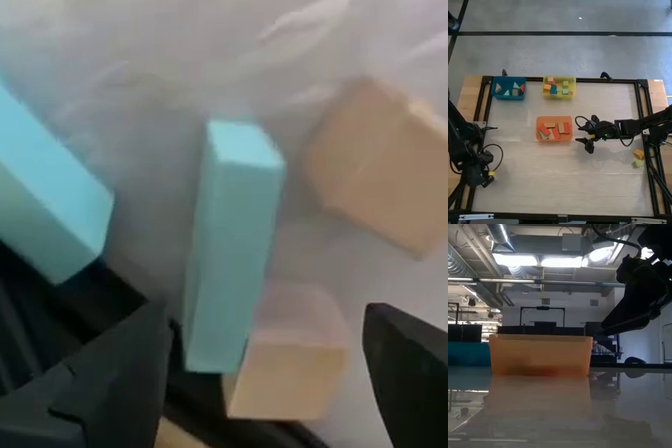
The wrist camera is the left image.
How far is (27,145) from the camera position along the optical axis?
11.0cm

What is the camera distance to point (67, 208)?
0.11 metres

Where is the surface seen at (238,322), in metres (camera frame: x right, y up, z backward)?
(0.003, -0.025, -0.123)

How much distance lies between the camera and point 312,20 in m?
0.12

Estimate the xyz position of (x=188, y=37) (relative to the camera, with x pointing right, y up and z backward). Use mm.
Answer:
(-9, 45, -121)

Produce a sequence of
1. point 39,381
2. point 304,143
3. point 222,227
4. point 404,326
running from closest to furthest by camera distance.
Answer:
point 39,381, point 404,326, point 222,227, point 304,143

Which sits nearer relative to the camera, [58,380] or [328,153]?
[58,380]

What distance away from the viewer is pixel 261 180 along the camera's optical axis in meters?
0.11

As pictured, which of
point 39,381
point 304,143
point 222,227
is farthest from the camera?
point 304,143

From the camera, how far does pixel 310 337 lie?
0.429 ft

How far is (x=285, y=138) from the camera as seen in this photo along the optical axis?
0.451ft

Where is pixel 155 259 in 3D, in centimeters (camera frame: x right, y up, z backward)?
(-2.1, -1.1, -15.1)

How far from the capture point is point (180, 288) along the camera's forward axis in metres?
0.16

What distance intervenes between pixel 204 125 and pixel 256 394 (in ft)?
0.25

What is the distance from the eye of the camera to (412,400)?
3.23 inches

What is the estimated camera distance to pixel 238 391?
0.13 metres

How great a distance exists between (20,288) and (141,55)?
63mm

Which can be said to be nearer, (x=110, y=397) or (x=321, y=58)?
(x=110, y=397)

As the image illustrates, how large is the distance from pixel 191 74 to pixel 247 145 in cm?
2.6

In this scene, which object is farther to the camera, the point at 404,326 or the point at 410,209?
the point at 410,209

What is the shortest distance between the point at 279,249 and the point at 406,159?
0.05 m

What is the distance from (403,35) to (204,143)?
58mm

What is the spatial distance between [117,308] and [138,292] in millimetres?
14
